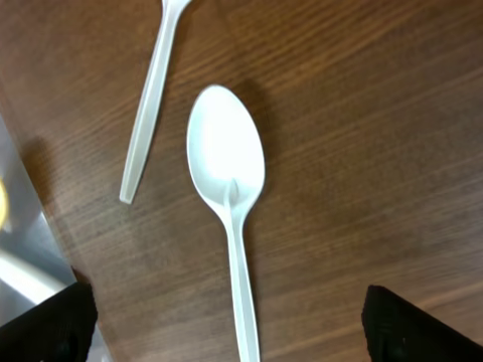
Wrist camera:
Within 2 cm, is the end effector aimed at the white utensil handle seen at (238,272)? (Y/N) N
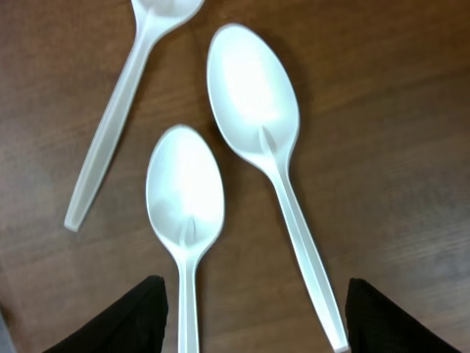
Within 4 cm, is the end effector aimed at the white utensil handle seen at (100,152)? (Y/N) N
